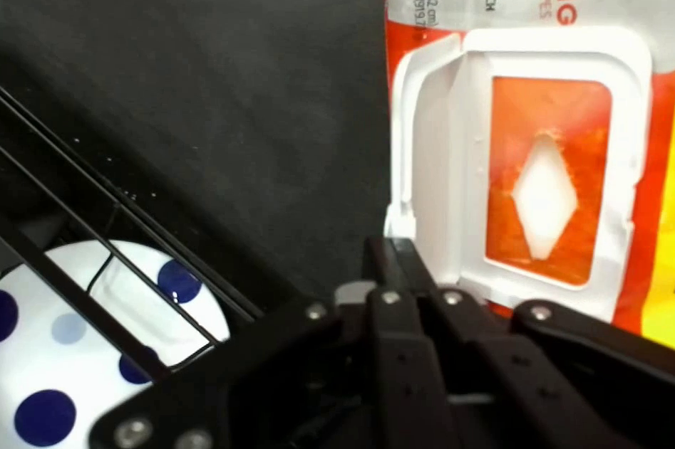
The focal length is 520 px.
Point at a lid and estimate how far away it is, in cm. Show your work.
Location: (485, 87)
Opposite edges: (503, 304), (526, 28)
Span in the image = sqrt((526 - 503)^2 + (304 - 28)^2) = 277 px
True span ≈ 9.3 cm
Distance from the camera = focal length * true span / span in the image = 520 * 9.3 / 277 = 17.5 cm
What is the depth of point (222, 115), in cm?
30.5
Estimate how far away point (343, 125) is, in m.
0.274
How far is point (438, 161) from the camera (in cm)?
17.8
